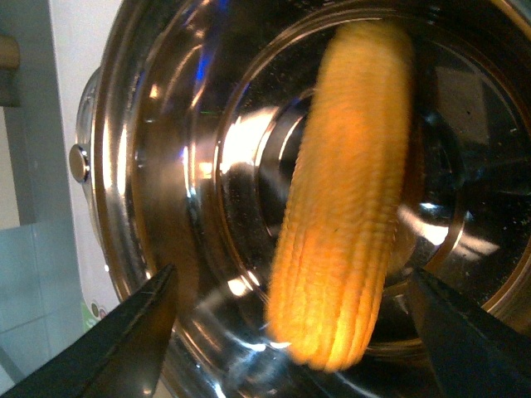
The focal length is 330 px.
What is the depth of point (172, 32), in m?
0.172
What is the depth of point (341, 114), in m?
0.140
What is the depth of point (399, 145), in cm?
13.7
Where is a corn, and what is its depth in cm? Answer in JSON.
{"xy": [348, 200], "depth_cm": 13.7}
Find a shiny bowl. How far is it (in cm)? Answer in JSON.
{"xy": [167, 166], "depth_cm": 21.9}
